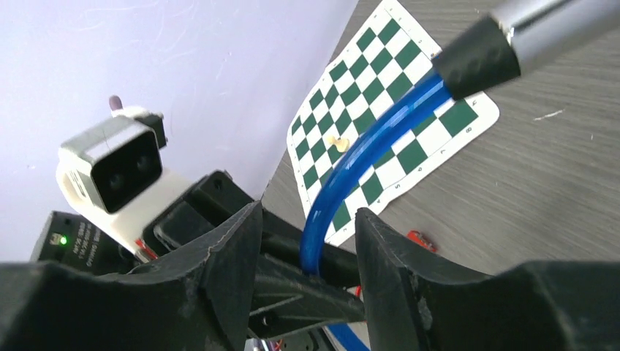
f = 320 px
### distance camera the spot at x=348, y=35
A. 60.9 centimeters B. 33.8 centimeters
A.

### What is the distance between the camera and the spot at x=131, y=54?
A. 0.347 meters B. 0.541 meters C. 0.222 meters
B.

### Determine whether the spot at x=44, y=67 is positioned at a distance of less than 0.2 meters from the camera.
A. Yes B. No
B.

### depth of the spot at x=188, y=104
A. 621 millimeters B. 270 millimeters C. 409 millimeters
A.

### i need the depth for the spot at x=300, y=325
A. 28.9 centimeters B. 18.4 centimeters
B.

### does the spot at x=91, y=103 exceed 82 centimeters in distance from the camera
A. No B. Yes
A.

